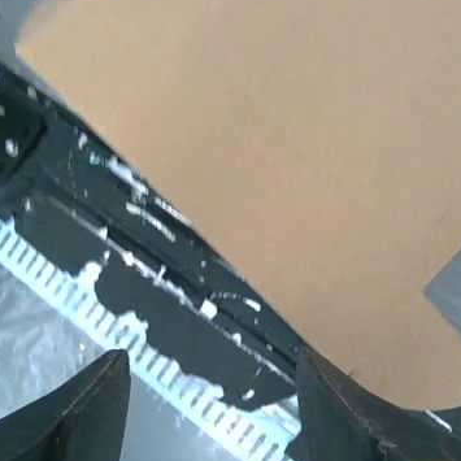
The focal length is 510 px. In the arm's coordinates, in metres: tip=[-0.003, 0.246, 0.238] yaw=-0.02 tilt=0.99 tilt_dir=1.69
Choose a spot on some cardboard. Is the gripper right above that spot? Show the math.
Cardboard: at (336, 129)
Going straight down, the gripper lands at: (279, 354)
Error right in the image ≈ 0.043 m
Error up in the image ≈ 0.123 m
Image right, in the arm's axes = (cos(yaw), sin(yaw)) = (cos(-0.02), sin(-0.02)) = (1.000, -0.020)
Image up, in the arm's axes = (-sin(yaw), cos(yaw)) = (0.020, 1.000)
Move = error right × image right + error up × image up = 0.043 × (1.000, -0.020) + 0.123 × (0.020, 1.000) = (0.045, 0.122) m
Target = tip + move = (-0.003, 0.246) + (0.045, 0.122) = (0.042, 0.368) m
Distance to move = √(0.045² + 0.122²) = 0.130 m
Lined up (within 0.02 m)? 0.130 ≥ 0.02, so no
